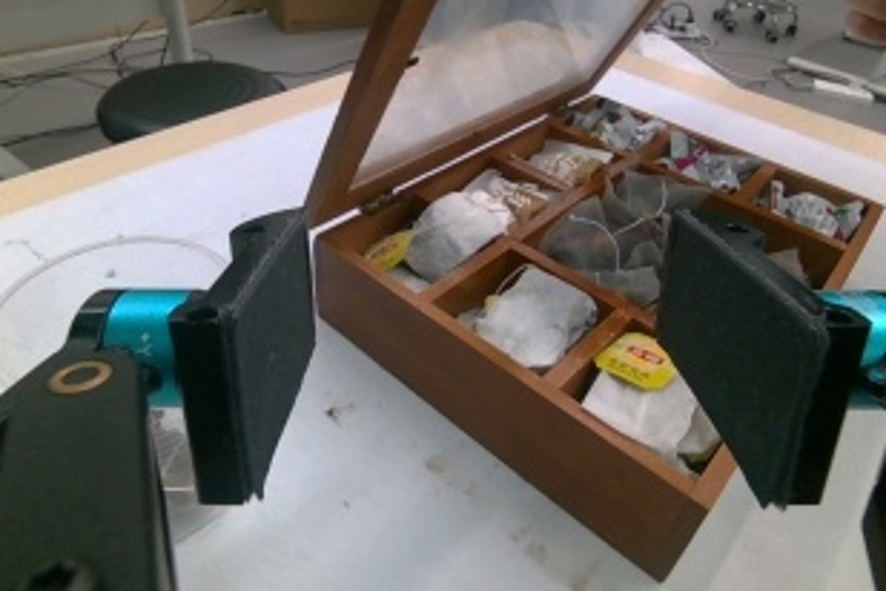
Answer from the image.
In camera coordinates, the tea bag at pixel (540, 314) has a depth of 0.26 meters.
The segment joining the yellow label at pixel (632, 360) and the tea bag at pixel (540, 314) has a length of 0.04 meters.
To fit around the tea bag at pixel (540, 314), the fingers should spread 0.04 meters.
